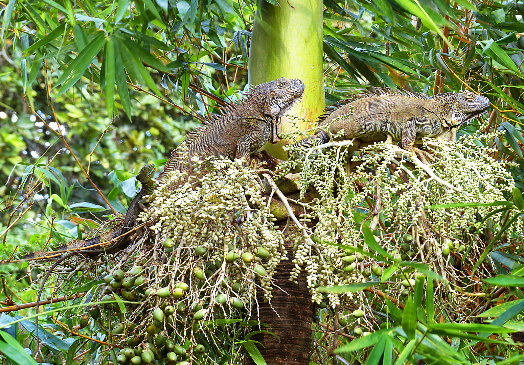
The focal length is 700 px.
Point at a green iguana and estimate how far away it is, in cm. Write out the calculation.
Location: (400, 117)
Edges: (296, 143), (486, 109)
Apparent size = √((486 − 296)² + (143 − 109)²) = 193 px
True size ≈ 41.0 cm
Depth = focal length × true size ÷ apparent size = 700 × 41.0 ÷ 193 = 148.7 cm
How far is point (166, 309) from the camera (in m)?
1.212
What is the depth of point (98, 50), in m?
1.295
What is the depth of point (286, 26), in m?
1.508
